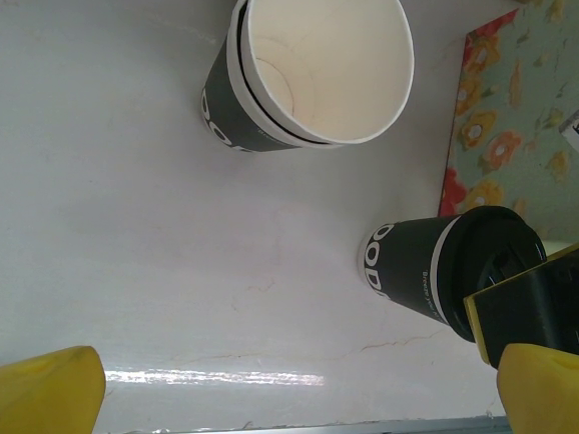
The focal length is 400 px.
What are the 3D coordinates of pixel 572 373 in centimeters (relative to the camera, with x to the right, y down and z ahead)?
(5.3, 3.0, 7.3)

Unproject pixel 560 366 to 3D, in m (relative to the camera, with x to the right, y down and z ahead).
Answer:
(0.053, 0.029, 0.076)

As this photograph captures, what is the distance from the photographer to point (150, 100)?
10.03 inches

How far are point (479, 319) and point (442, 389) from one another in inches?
9.03

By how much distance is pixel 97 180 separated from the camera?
0.242 metres

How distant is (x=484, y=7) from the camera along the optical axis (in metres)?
0.391

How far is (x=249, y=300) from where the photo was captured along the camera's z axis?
0.946ft

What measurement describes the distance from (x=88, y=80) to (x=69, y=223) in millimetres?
88

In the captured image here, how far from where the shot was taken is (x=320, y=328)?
1.035 feet

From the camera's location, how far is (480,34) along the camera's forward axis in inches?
14.74

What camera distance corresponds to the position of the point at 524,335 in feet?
0.548

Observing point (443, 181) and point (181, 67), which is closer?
point (181, 67)

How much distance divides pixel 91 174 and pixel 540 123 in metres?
0.324

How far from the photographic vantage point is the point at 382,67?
8.06 inches

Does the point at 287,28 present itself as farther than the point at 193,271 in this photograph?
No

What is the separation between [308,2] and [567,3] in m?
0.237

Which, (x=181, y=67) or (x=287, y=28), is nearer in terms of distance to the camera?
(x=287, y=28)
